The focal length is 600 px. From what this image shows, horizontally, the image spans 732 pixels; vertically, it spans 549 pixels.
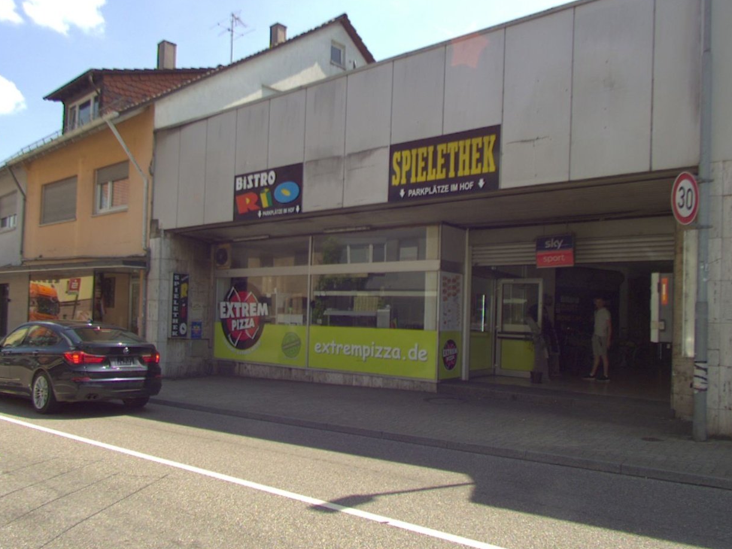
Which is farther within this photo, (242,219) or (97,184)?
(97,184)

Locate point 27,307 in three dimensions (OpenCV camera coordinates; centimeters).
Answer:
(-1113, 105, 1890)

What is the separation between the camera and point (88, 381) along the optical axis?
848 centimetres

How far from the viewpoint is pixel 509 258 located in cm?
1170

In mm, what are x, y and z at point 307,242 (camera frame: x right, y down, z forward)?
(-1430, -756, 14563)

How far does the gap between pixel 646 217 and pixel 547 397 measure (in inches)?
132

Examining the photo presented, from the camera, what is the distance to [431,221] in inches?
452

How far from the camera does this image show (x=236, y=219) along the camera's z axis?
12928mm

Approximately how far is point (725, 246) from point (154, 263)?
11857 mm

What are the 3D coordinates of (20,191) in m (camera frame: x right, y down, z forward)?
(-11.69, -2.74, 19.52)

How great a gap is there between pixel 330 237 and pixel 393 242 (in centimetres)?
161

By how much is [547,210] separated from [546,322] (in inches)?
149

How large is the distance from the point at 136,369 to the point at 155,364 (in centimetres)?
30

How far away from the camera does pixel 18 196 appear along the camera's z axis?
20192 millimetres

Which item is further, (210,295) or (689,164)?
(210,295)

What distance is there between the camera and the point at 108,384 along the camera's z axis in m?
8.64

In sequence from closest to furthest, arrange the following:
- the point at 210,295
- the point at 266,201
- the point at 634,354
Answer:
1. the point at 266,201
2. the point at 210,295
3. the point at 634,354

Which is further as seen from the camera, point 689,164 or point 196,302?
point 196,302

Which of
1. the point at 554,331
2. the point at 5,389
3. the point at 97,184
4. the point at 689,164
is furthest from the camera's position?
the point at 97,184

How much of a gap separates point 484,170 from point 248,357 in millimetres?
7658

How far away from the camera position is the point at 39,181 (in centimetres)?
1906

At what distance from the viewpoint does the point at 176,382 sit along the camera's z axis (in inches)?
369

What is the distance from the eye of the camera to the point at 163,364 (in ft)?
30.6
